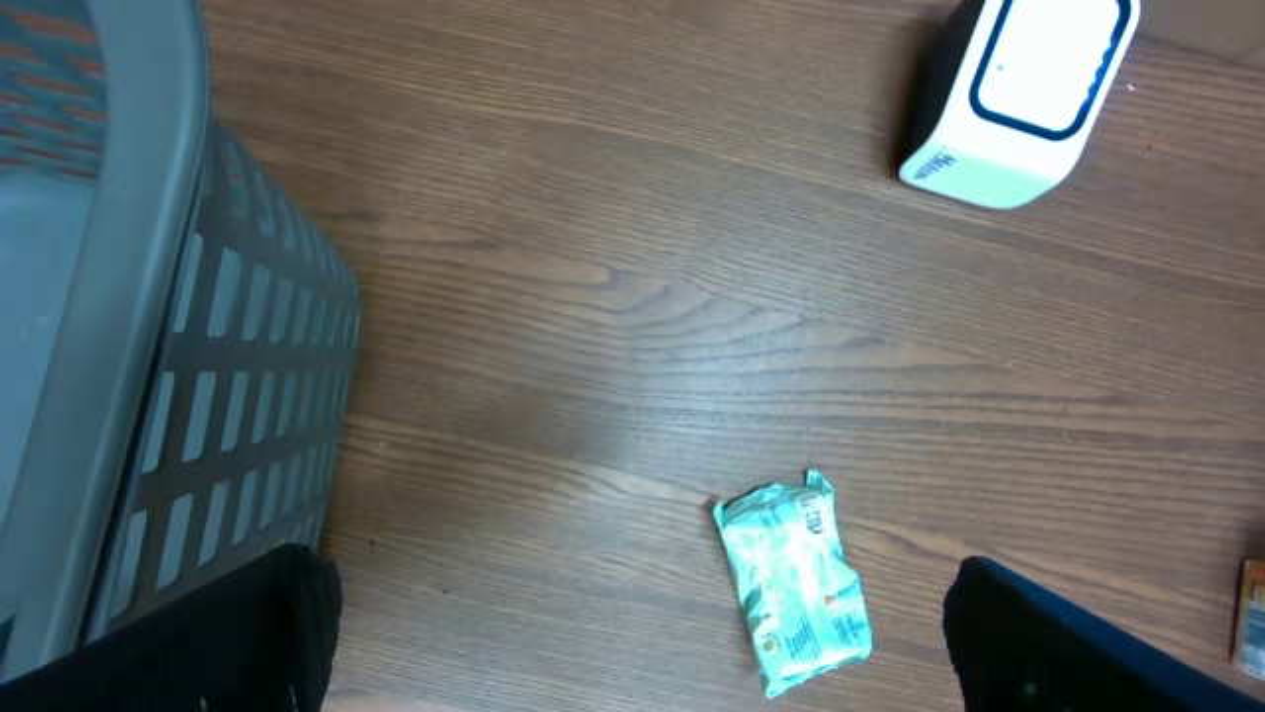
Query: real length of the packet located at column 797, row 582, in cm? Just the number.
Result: 11.3
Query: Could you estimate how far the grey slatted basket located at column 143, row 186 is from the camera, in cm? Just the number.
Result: 13.3
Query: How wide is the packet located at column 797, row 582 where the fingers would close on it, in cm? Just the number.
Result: 6.8
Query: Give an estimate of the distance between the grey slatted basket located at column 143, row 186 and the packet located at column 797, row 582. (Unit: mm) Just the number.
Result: 365
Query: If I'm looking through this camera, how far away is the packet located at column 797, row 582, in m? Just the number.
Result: 0.385
